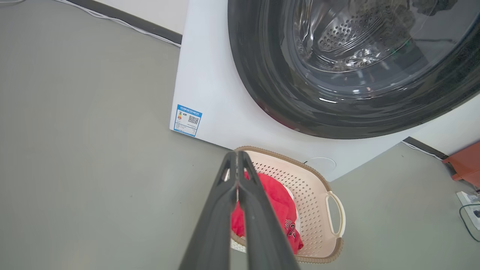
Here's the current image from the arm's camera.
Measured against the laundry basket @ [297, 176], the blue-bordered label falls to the left in the image.
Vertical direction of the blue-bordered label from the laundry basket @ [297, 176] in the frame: up
